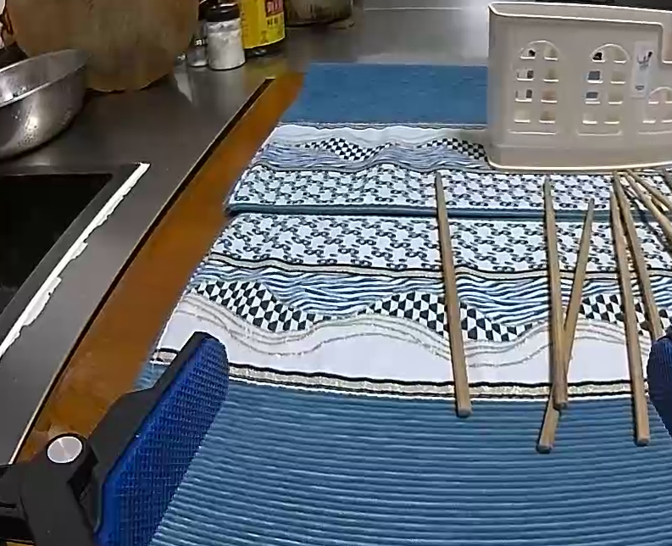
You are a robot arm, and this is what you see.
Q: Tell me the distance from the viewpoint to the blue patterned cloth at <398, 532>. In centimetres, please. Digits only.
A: 21.9
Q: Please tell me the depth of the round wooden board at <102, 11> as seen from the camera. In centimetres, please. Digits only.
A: 70.6
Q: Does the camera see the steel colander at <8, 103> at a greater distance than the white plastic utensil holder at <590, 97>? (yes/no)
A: yes
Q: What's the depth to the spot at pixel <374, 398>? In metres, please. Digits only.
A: 0.281
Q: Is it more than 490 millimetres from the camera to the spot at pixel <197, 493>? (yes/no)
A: no
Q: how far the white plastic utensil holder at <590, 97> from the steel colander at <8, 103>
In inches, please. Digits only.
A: 27.0
